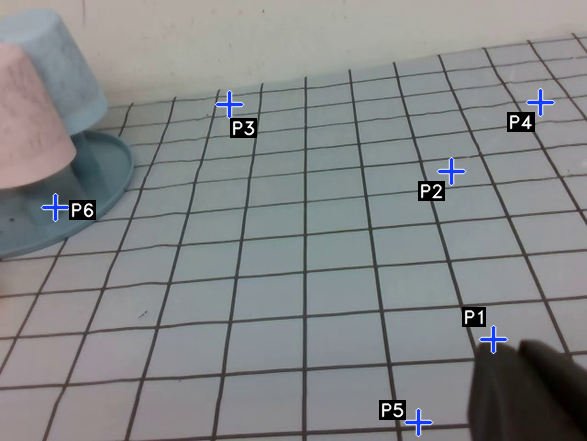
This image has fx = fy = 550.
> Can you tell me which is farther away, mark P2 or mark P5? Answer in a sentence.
The farther one is mark P2.
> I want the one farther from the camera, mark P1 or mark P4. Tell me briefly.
mark P4
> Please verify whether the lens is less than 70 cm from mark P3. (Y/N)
Y
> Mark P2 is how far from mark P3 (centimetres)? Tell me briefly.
Around 21.7 cm, point to point.
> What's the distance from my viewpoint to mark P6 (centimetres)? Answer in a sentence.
The depth is 40.4 cm.
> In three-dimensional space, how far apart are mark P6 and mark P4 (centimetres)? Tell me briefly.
About 39.1 cm, straight-line.
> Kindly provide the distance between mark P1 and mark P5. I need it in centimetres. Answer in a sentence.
The distance is about 6.5 cm.
